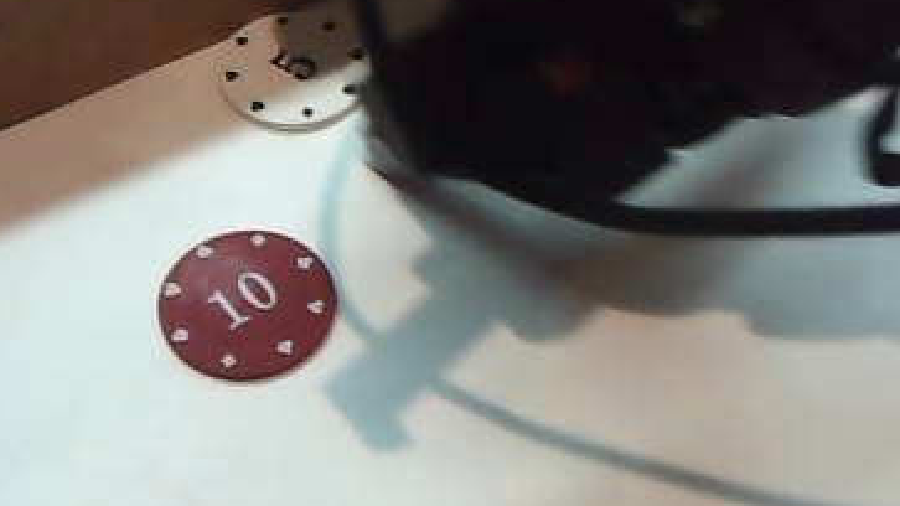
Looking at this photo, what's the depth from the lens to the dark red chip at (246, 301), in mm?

245 mm.

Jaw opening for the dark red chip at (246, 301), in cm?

3.9 cm.

